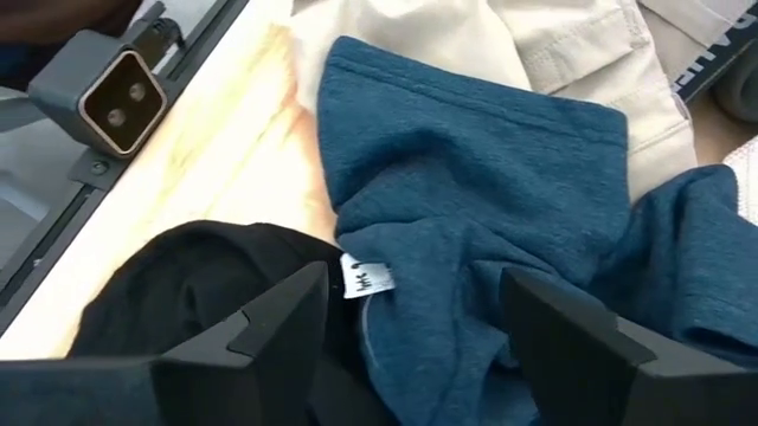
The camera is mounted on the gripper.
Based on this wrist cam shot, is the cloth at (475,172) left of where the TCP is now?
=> Nope.
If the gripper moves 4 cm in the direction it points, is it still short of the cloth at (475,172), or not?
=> Yep.
